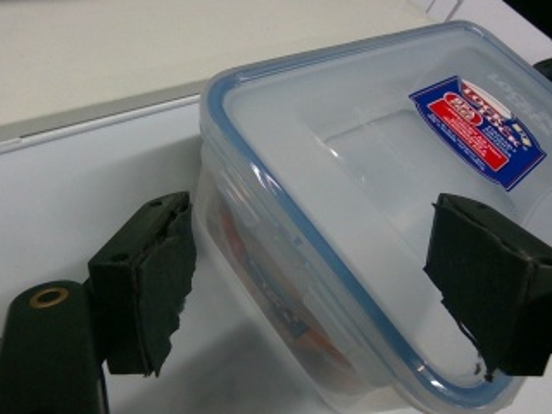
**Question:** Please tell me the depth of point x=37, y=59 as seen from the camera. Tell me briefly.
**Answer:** 17.3 cm.

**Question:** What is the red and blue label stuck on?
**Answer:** the clear container's lid

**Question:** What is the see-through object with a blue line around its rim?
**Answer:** a food storage container

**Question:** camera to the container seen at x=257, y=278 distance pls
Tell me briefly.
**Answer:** About 14.8 cm.

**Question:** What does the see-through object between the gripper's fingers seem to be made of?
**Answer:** clear plastic

